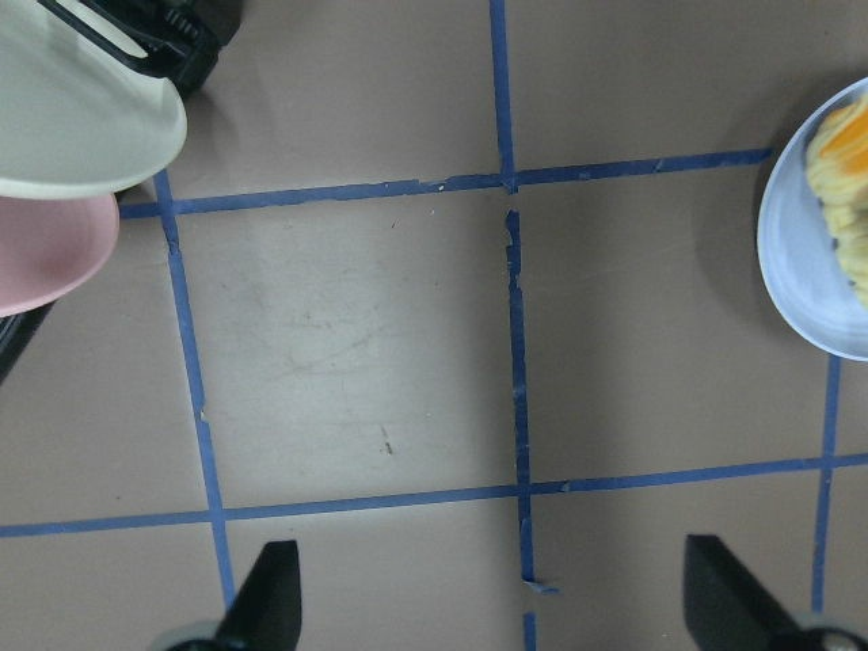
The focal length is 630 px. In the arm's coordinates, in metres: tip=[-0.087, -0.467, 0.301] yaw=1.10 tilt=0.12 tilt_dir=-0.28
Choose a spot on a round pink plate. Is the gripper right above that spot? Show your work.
Round pink plate: pixel (56, 243)
Spot straight below the gripper: (444, 312)
Error right in the image ≈ -0.232 m
Error up in the image ≈ 0.058 m
Image right, in the arm's axes = (cos(yaw), sin(yaw)) = (cos(1.10), sin(1.10)) = (0.454, 0.891)
Image up, in the arm's axes = (-sin(yaw), cos(yaw)) = (-0.891, 0.454)
Move = error right × image right + error up × image up = -0.232 × (0.454, 0.891) + 0.058 × (-0.891, 0.454) = (-0.157, -0.180) m
Goal = tip + move = (-0.087, -0.467) + (-0.157, -0.180) = (-0.244, -0.647) m
Length of the move = √((-0.157)² + (-0.180)²) = 0.239 m
Lined up (within 0.02 m)? 0.239 ≥ 0.02, so no
